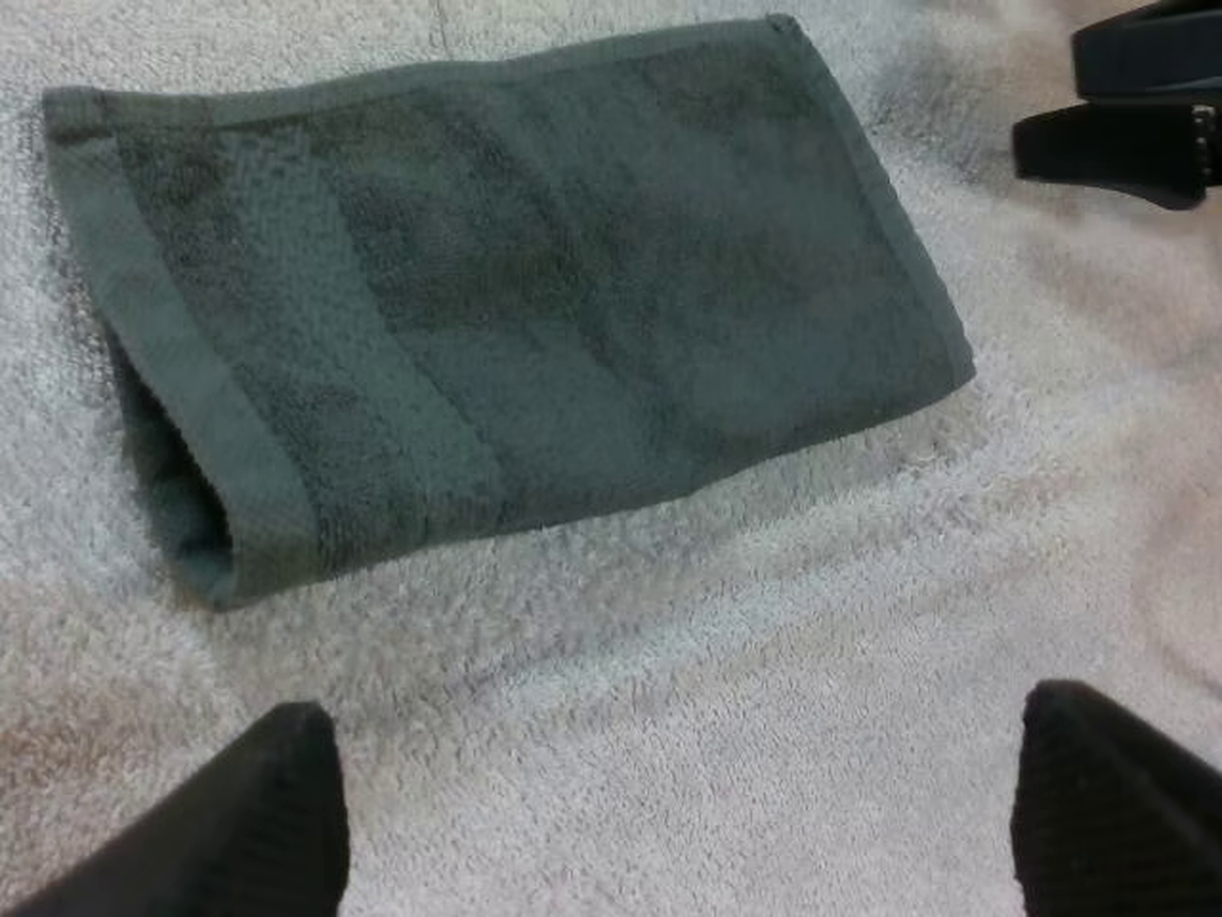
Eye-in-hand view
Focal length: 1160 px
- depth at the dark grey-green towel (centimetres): 33.4
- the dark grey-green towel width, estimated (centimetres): 14.3
